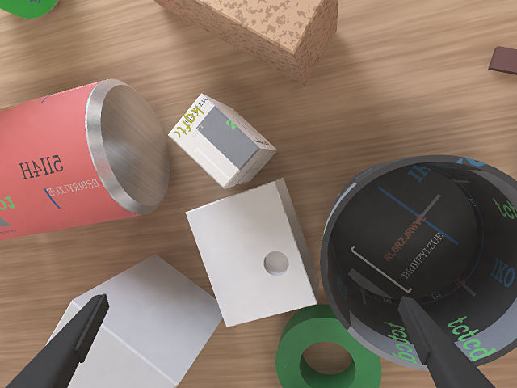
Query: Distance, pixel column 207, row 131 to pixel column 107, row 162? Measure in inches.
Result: 1.9 inches
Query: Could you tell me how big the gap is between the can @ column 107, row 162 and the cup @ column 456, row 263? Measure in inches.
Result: 3.7 inches
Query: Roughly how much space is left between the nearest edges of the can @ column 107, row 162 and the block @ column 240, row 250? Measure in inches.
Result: 0.7 inches
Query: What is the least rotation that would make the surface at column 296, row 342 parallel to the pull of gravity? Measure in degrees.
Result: 90 deg
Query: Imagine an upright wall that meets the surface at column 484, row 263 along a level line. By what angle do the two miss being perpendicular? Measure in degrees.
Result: 87 deg
